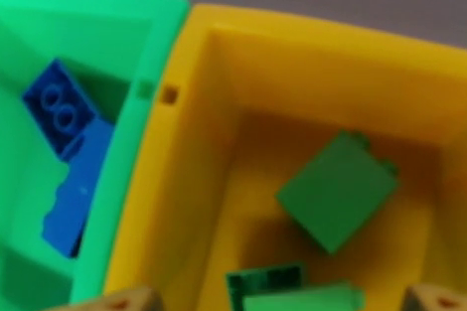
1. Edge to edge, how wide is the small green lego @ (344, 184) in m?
0.038
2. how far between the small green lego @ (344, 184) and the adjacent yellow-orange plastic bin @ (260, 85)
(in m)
0.051
